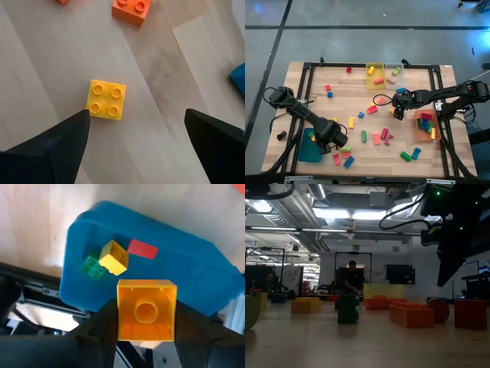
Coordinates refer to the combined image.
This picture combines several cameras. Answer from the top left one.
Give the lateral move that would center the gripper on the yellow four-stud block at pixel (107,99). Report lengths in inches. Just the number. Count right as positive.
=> -0.9
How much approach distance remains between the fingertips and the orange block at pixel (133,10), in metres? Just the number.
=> 0.069
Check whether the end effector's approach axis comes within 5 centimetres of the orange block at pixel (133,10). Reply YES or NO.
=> NO
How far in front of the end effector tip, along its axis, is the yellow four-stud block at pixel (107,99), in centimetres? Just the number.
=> 3.8
